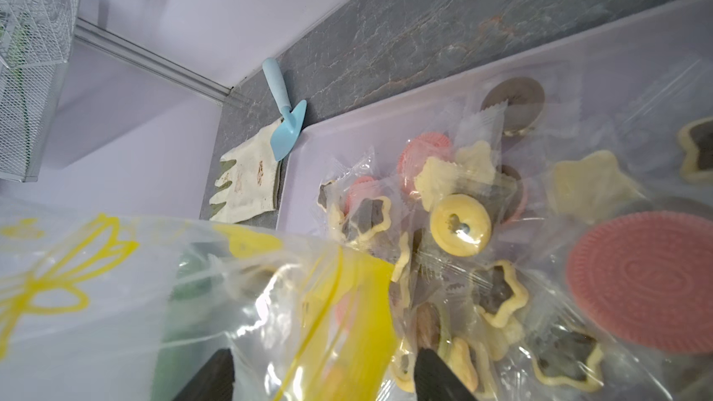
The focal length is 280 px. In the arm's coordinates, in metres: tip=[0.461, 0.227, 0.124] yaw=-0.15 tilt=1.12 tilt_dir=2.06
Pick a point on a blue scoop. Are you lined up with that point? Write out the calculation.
Blue scoop: pixel (287, 132)
Going straight down, the gripper lands at: (448, 351)
Offset right in the image: about -0.196 m
Offset up in the image: about 0.228 m
Image right, in the arm's axes = (cos(yaw), sin(yaw)) = (cos(-0.15), sin(-0.15)) = (0.989, -0.149)
Image up, in the arm's axes = (-sin(yaw), cos(yaw)) = (0.149, 0.989)
Move = offset right * image right + offset up * image up = -0.196 * (0.989, -0.149) + 0.228 * (0.149, 0.989) = (-0.160, 0.255) m
New position = tip + move = (0.461, 0.227) + (-0.160, 0.255) = (0.301, 0.482) m
Distance to move = sqrt((-0.160)^2 + 0.255^2) = 0.301 m
Lined up (within 0.02 m)? 0.301 >= 0.02, so no
